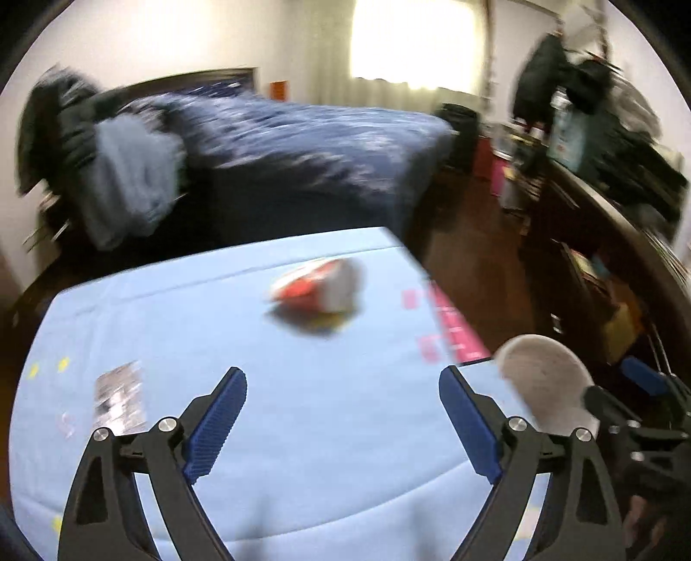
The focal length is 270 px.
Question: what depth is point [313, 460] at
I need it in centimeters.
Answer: 15.5 centimeters

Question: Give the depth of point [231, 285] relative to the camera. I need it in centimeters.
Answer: 27.9 centimeters

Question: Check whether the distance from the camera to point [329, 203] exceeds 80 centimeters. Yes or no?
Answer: no

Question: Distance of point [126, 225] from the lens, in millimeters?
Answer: 472 millimeters

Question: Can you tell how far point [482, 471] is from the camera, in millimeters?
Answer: 60 millimeters

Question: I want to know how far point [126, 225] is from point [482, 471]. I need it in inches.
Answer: 29.0 inches

